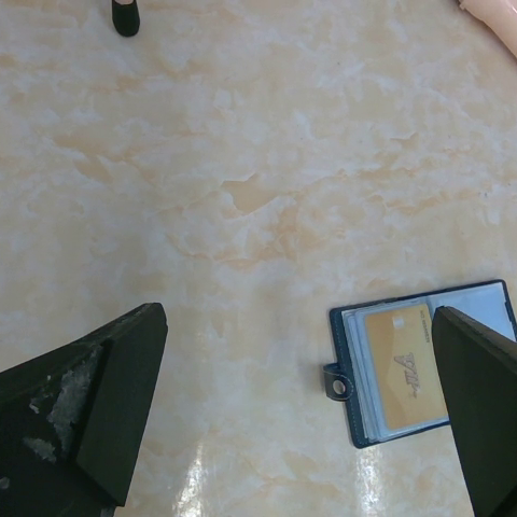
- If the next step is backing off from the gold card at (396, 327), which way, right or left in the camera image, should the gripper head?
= left
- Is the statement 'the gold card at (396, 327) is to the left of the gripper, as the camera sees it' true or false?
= false
